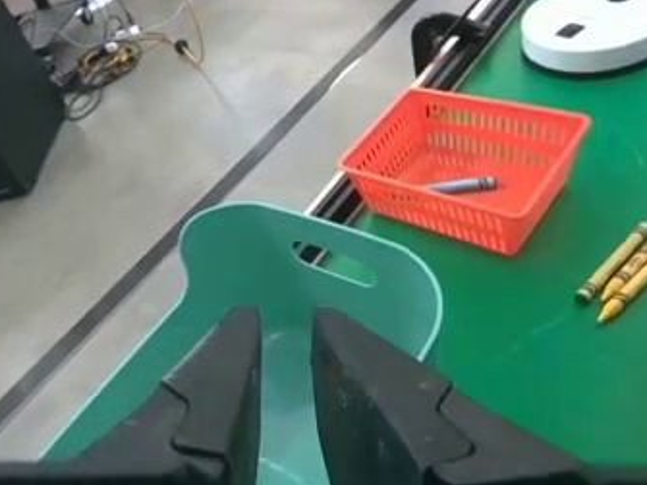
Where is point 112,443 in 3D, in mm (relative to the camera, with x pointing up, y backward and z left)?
(-20, -60, 21)

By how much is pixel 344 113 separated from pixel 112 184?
87.8 cm

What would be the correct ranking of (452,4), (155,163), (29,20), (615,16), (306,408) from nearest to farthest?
1. (306,408)
2. (615,16)
3. (155,163)
4. (452,4)
5. (29,20)

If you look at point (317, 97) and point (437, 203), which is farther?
point (317, 97)

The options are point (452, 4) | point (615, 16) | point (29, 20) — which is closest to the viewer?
point (615, 16)

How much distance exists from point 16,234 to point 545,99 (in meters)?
2.06

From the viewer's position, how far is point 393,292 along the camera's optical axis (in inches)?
14.53

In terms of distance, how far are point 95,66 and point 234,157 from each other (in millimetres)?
1239

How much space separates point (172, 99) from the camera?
255.6 cm

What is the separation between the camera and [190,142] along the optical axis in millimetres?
2295

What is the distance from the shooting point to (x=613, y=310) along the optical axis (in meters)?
0.42

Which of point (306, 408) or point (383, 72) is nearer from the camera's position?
point (306, 408)

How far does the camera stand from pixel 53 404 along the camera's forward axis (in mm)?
1577

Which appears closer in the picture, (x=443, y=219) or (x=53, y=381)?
(x=443, y=219)

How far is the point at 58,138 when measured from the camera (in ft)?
8.48

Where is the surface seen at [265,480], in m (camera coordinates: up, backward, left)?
(-0.149, -0.396, 0.038)

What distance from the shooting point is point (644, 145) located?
1.716 feet

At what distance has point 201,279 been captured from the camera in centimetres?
42.0

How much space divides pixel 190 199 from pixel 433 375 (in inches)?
79.69

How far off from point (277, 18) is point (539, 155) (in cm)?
250.6

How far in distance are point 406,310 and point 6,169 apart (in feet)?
7.38

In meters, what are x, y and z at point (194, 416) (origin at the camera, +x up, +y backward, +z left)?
(-0.019, -0.066, 0.014)

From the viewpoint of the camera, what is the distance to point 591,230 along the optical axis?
477 mm
